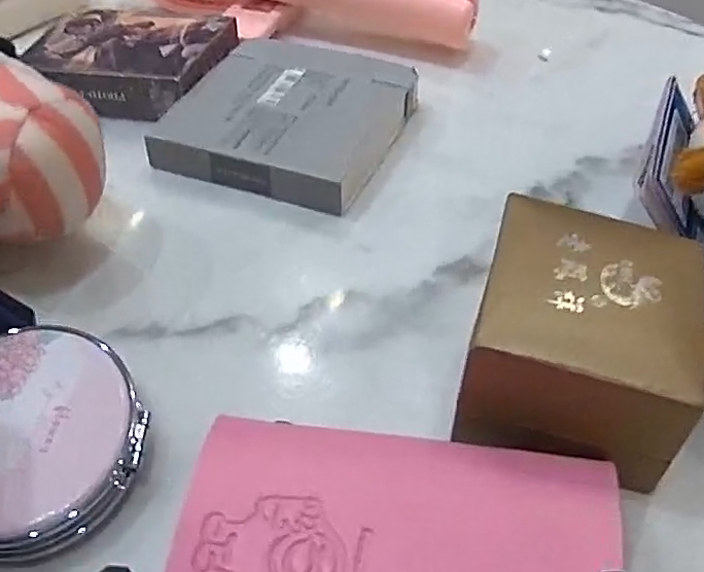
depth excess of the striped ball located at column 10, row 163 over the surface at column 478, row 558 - 0.049 metres
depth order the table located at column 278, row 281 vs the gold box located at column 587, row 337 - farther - the table
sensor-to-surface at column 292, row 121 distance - 0.277 metres
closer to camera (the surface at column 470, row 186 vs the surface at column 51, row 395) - the surface at column 51, row 395
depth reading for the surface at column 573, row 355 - 0.171 metres
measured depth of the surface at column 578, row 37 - 0.367 metres
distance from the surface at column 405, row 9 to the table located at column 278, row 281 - 0.157 metres
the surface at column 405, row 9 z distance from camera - 0.329 metres
